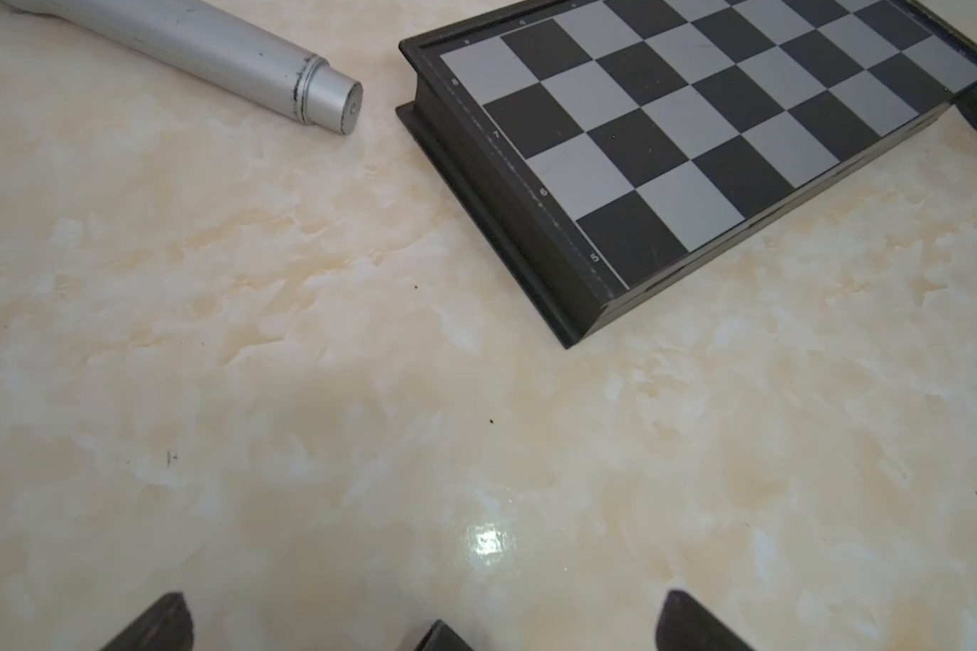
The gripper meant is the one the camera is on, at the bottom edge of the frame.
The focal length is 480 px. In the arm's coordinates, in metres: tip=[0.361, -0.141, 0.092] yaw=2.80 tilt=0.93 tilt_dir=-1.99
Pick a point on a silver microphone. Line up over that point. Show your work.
Silver microphone: pixel (164, 22)
Spot straight below the gripper: (402, 613)
Error right in the image ≈ -0.117 m
Error up in the image ≈ 0.229 m
Image right, in the arm's axes = (cos(yaw), sin(yaw)) = (cos(2.80), sin(2.80)) = (-0.942, 0.335)
Image up, in the arm's axes = (-sin(yaw), cos(yaw)) = (-0.335, -0.942)
Move = error right · image right + error up · image up = -0.117 · (-0.942, 0.335) + 0.229 · (-0.335, -0.942) = (0.033, -0.255) m
Target = tip + move = (0.361, -0.141) + (0.033, -0.255) = (0.394, -0.396) m
Distance to move = √(0.033² + (-0.255)²) = 0.257 m
Lined up before the move (within 0.02 m)? 0.257 ≥ 0.02, so no
